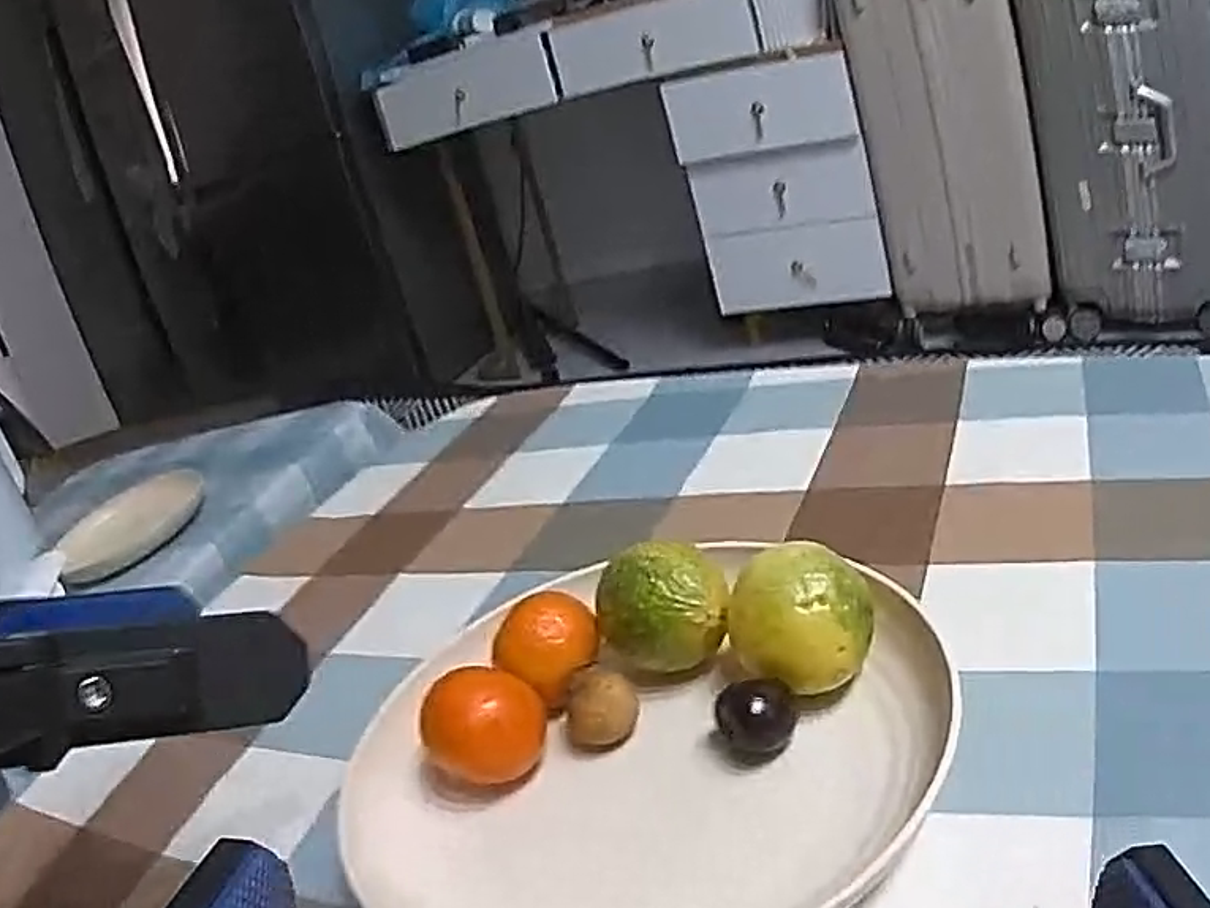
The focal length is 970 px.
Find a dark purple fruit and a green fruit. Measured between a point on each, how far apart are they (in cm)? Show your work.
Dark purple fruit: at (758, 711), depth ≈ 28.4 cm
Green fruit: at (802, 617), depth ≈ 29.1 cm
Offset in the image plane ≈ 3.0 cm
Depth offset = 29.1 − 28.4 = 0.7 cm
Straight-line distance = √(offset in the image plane² + depth offset²) = √(3.0² + 0.7²) = 3.1 cm
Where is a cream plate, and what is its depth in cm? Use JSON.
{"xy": [644, 867], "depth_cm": 27.0}
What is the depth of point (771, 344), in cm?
187.6
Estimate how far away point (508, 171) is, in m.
2.08
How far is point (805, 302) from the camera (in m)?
1.76
